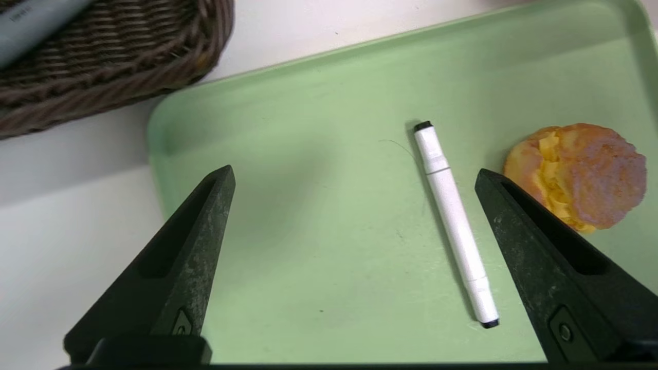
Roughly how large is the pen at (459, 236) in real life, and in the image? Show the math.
Real size ≈ 15.3 cm
Opposite edges: (421, 123), (491, 327)
Apparent size = √((491 − 421)² + (327 − 123)²) = 216 px
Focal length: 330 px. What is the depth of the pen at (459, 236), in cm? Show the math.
Distance from the camera = focal length × real size ÷ apparent size = 330 × 15.3 ÷ 216 = 23.4 cm
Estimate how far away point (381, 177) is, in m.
0.250
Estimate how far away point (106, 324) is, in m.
0.063
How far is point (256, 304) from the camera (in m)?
0.243
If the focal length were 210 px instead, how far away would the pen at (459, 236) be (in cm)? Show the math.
Distance from the camera = focal length × real size ÷ apparent size = 210 × 15.3 ÷ 216 = 14.9 cm
